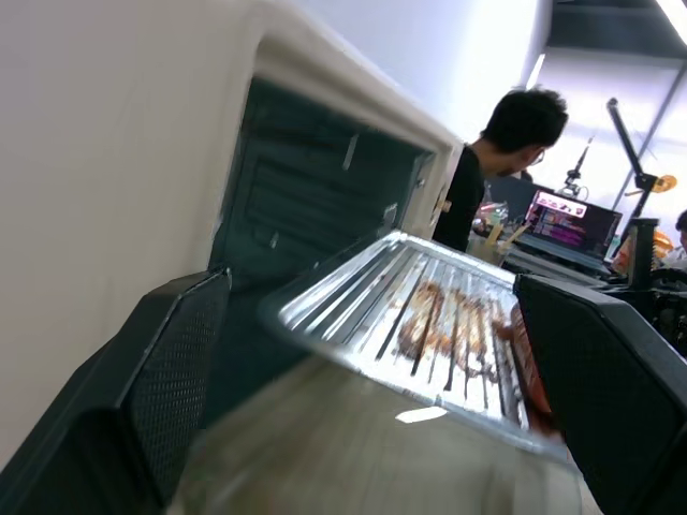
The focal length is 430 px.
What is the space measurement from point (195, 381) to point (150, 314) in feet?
0.064

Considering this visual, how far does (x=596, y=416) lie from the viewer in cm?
7.1

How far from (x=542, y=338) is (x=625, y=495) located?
0.032 m

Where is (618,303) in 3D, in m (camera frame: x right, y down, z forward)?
(0.053, 0.008, 0.080)

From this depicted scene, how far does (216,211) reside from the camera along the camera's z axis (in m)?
0.153

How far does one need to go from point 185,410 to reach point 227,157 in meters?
0.096

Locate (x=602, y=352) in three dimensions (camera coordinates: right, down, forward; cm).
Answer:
(4.5, 1.6, 7.3)

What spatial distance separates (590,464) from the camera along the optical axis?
0.074 m

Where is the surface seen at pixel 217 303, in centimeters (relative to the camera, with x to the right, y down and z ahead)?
(-2.8, 1.0, 9.5)

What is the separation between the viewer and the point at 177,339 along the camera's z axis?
2.98 inches

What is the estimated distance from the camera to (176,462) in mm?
71

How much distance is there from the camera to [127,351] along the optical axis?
64 mm

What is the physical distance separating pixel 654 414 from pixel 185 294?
80 mm

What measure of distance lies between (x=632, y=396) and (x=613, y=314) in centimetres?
1.6

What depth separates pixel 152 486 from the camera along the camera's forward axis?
2.64 inches

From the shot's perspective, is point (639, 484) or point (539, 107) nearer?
point (639, 484)

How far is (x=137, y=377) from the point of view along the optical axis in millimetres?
64

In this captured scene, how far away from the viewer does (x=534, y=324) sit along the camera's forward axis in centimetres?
9.6

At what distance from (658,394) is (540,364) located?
0.031m
